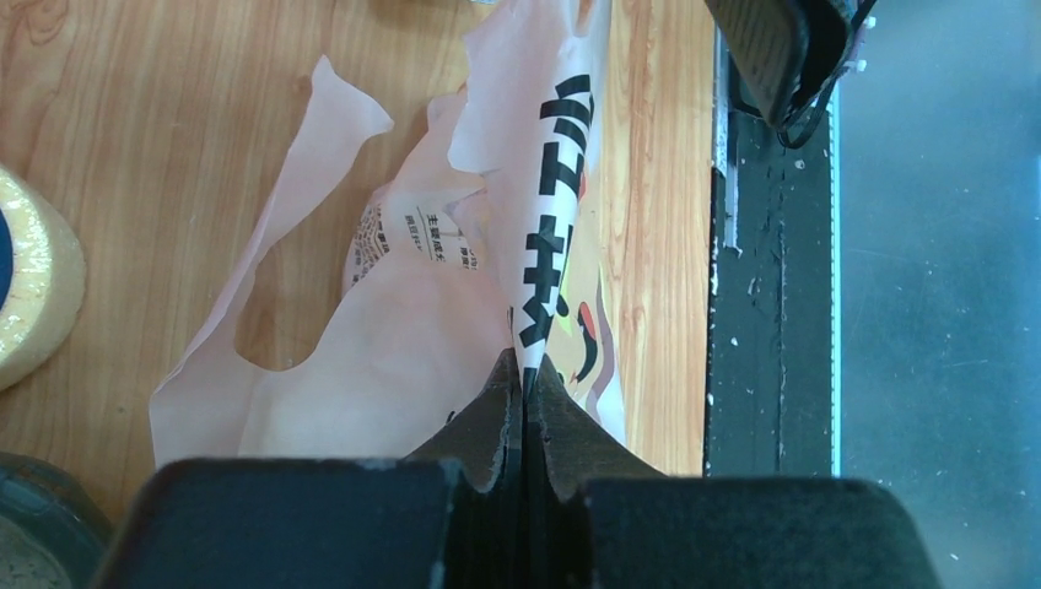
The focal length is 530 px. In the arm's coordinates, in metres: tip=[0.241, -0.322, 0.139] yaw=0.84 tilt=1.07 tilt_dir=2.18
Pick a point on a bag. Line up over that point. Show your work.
Bag: at (472, 275)
Where the gripper would land: (425, 364)
Error right in the image ~ -0.008 m, ignoring height (the point only appears right of the landing spot because of the viewpoint)
Error up in the image ~ 0.028 m
Image right, in the arm's axes = (cos(yaw), sin(yaw)) = (cos(0.84), sin(0.84)) = (0.667, 0.745)
Image up, in the arm's axes = (-sin(yaw), cos(yaw)) = (-0.745, 0.667)
Move = error right * image right + error up * image up = -0.008 * (0.667, 0.745) + 0.028 * (-0.745, 0.667) = (-0.026, 0.013) m
New position = tip + move = (0.241, -0.322) + (-0.026, 0.013) = (0.215, -0.309) m
Length of the move = sqrt((-0.026)**2 + 0.013**2) = 0.029 m
Already lined up (within 0.02 m)? 0.029 >= 0.02, so no
